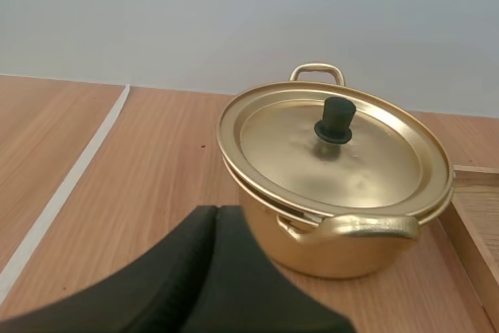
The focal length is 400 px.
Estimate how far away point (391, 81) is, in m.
0.49
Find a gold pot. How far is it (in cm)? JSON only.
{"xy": [339, 174], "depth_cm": 25.6}
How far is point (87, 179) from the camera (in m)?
0.34
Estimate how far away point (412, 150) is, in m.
0.30
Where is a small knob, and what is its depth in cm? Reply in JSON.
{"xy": [332, 129], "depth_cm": 27.9}
